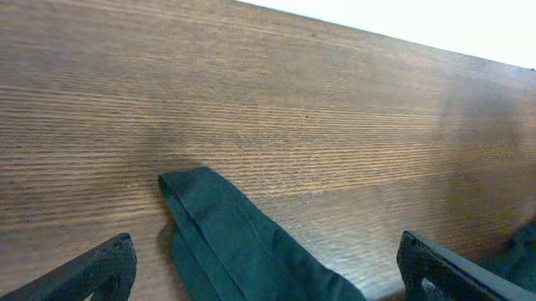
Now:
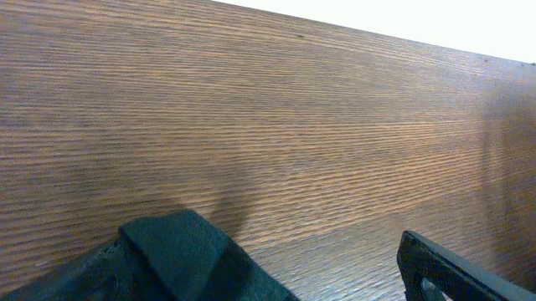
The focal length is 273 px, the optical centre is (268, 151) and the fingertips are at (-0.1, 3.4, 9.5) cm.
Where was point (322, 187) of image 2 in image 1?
[319, 159]
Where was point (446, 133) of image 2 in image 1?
[432, 126]
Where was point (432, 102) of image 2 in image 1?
[423, 99]
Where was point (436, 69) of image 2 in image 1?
[432, 70]
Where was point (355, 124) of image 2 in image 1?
[352, 112]
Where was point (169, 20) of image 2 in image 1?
[211, 18]
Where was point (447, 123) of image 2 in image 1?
[434, 118]
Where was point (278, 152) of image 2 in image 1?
[288, 129]
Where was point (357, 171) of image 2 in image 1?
[348, 150]
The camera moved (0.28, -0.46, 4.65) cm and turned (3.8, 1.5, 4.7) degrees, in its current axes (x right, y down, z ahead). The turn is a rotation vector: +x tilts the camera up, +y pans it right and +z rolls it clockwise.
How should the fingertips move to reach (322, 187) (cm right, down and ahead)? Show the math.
Match in image 1: (319, 159)
Lens distortion: small
Without the rotation = (319, 159) rotated by (-3.8, -1.5, -4.7) degrees = (313, 173)
Disparity in y = 173 - 187 = -14 px
Pixels from centre = 173 - 151 = 22 px
Depth = (focal length * move down - pixels from centre * move ahead) / disparity = (273 * (-0.46) - 22 * 4.65) / (-14) = (-125.58 - 102.3) / (-14) = -227.88 / (-14) = 16.3 cm
Right of the camera = (x - centre x) * depth / focal length = (322 - 268) * 16.3 / 273 = 3.2 cm
Down from the camera = (y - centre y) * depth / focal length = (187 - 151) * 16.3 / 273 = 2.1 cm
From the fingertips = (right, down, depth) - fingertips = (3.2, 2.1, 16.3) - (-0.1, 3.4, 9.5) = (3.3, -1.3, 6.8) cm
Would closing now pinch that exact spot? no
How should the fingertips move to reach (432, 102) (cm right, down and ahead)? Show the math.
Match in image 1: (423, 99)
Lens distortion: small
Without the rotation = (423, 99) rotated by (-3.8, -1.5, -4.7) degrees = (408, 106)
Disparity in x = 408 - 432 = -24 px
Pixels from centre = 408 - 268 = 140 px
Depth = (focal length * move right - pixels from centre * move ahead) / disparity = (273 * 0.28 - 140 * 4.65) / (-24) = (76.44 - 651) / (-24) = -574.56 / (-24) = 23.9 cm
Right of the camera ≈ 14.5 cm
Down from the camera ≈ -4.3 cm
From the fingertips = (right, down, depth) - fingertips = (14.5, -4.3, 23.9) - (-0.1, 3.4, 9.5) = (14.6, -7.7, 14.4) cm
Would closing now pinch that exact spot? no
